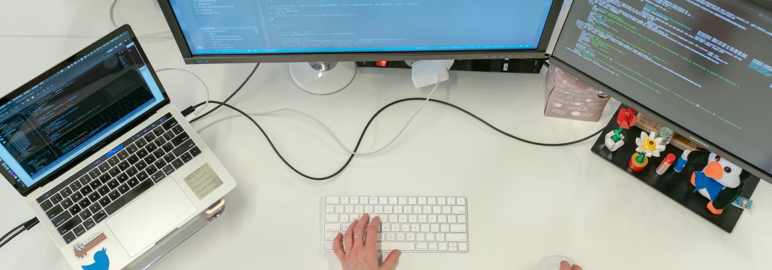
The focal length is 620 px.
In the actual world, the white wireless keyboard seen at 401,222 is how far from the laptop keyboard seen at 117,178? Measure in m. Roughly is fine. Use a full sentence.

The estimated distance from the laptop keyboard seen at 117,178 to the white wireless keyboard seen at 401,222 is 0.5 meters.

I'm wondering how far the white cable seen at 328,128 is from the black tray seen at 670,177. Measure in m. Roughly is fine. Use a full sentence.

The actual distance between the black tray seen at 670,177 and the white cable seen at 328,128 is close to 0.7 meters.

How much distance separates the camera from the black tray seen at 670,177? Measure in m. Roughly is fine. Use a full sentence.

The black tray seen at 670,177 appears at a camera distance of 1.2 meters.

